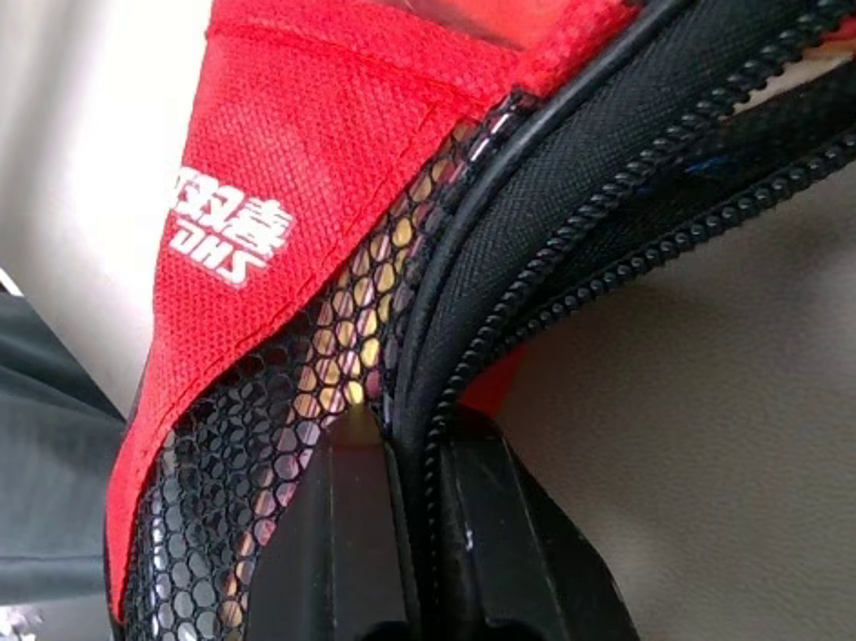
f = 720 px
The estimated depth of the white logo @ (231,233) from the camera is 12.0 centimeters.
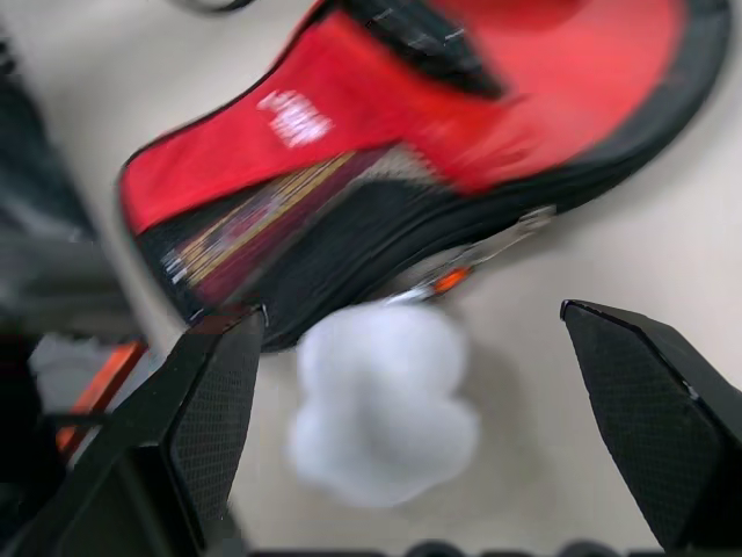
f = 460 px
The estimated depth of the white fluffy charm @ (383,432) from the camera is 13.6 centimeters.
